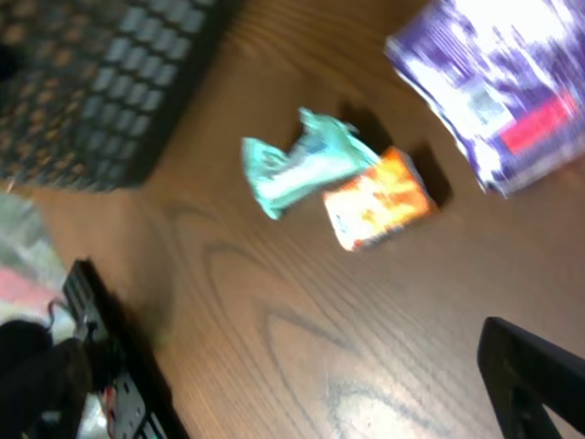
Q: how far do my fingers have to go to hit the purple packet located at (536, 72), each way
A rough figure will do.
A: Right 0.14 m / up 0.05 m / forward 0.15 m.
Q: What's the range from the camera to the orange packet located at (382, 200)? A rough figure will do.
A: 0.29 m.
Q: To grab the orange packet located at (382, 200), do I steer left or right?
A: Right.
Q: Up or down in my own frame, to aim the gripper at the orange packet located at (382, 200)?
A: Down.
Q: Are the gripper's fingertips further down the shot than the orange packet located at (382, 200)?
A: Yes.
